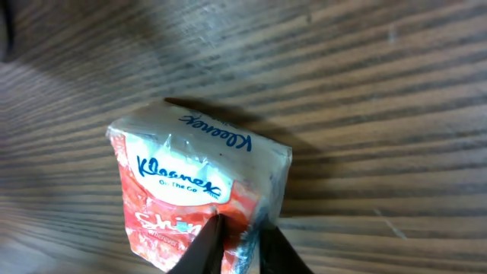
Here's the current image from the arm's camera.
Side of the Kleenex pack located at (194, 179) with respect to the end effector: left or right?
Left
